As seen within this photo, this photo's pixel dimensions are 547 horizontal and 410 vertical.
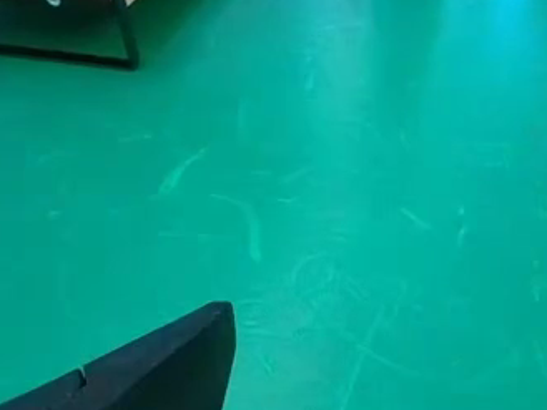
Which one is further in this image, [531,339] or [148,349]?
[531,339]

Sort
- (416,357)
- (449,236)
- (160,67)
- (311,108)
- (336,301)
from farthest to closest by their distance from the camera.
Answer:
(160,67)
(311,108)
(449,236)
(336,301)
(416,357)

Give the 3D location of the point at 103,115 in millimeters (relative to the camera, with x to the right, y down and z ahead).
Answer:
(-91, -49, 321)

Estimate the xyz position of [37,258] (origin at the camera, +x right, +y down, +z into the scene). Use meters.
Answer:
(-0.094, 0.022, 0.240)

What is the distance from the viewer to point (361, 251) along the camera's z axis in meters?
0.237

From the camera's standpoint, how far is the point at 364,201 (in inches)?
10.29

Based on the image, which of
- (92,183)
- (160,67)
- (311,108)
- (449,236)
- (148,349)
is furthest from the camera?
(160,67)

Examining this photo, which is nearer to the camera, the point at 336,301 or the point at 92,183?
the point at 336,301

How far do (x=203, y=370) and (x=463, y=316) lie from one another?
0.144 metres

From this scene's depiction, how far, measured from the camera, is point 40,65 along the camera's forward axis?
0.365 m

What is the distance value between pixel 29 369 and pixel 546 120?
300 millimetres

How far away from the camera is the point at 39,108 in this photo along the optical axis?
0.327 metres

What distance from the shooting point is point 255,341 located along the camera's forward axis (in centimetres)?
20.3

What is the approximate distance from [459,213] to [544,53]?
21.1 cm

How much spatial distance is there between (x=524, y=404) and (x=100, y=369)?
0.155m

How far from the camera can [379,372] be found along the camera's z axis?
190 millimetres

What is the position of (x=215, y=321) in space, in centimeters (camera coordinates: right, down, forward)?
(-1.0, 2.1, 9.9)

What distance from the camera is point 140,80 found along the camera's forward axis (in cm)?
35.2

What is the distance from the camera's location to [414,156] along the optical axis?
0.288m

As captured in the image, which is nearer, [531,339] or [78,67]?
[531,339]

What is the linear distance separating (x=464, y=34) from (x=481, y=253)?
240mm

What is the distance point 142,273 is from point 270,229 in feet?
0.186

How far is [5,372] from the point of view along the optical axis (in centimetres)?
19.9
